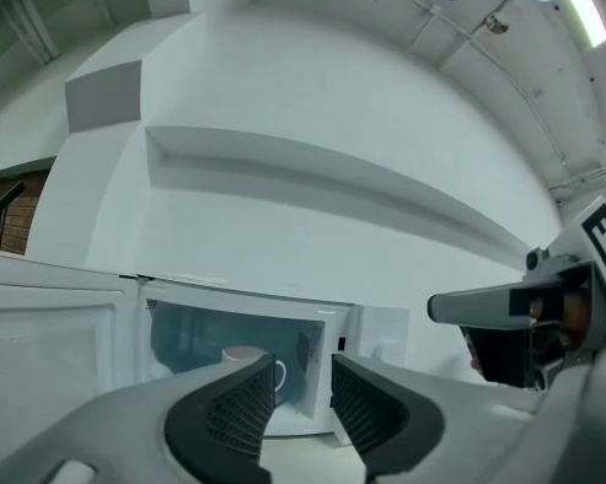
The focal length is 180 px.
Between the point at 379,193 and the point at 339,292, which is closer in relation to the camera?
the point at 339,292

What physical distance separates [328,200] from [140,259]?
72.3 centimetres

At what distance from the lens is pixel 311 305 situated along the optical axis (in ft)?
0.903

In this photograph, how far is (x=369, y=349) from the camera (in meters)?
0.243

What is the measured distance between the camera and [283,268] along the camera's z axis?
625 mm

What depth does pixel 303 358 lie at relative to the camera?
351 mm

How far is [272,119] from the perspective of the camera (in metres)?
0.571

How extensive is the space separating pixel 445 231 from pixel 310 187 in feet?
2.441

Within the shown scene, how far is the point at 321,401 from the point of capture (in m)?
0.238

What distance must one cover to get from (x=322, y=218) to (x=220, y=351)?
0.566 m

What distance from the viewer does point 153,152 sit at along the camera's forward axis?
0.558m

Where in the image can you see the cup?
(236, 355)

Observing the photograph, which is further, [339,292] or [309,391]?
[339,292]

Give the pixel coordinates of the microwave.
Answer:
[344, 324]

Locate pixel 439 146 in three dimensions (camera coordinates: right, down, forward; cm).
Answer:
(67.0, -49.9, 76.1)

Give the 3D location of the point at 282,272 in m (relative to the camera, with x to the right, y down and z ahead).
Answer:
(-0.072, 0.102, 0.621)

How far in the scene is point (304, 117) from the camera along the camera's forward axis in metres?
0.602

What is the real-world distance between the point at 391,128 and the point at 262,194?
0.608 metres

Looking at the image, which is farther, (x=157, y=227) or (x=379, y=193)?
(x=379, y=193)
